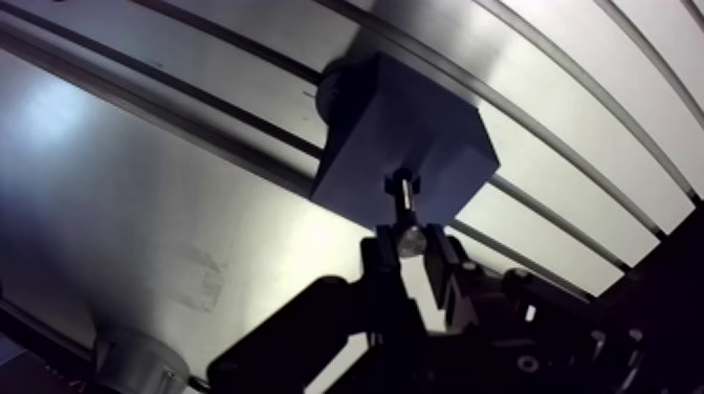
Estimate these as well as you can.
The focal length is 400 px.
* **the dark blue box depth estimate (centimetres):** 18.5
